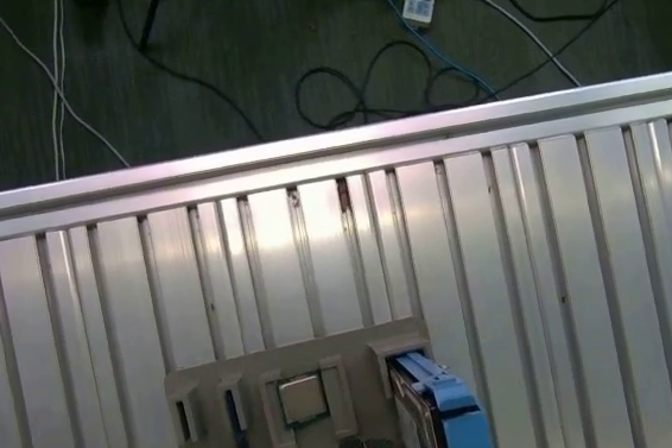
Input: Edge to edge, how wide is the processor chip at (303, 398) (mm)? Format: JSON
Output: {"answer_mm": 31}
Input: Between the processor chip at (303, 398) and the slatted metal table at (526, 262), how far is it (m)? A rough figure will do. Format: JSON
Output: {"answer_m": 0.21}
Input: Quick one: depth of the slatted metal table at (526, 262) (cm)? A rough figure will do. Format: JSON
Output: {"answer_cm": 38}
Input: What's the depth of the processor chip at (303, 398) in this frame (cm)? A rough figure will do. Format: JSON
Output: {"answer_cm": 35}
